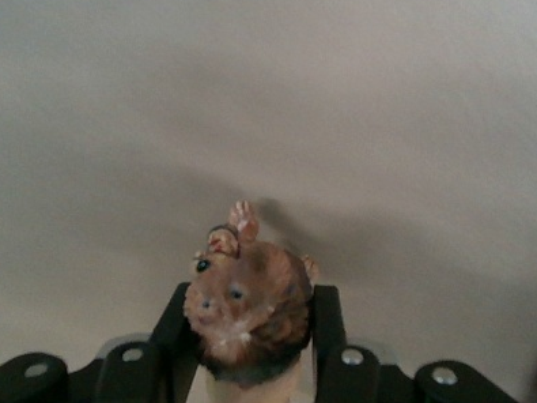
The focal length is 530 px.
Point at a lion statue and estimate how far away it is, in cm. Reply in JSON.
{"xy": [249, 312], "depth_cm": 12.1}
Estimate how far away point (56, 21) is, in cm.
19.0
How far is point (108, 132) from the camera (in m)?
0.198
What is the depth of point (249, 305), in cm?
12.2
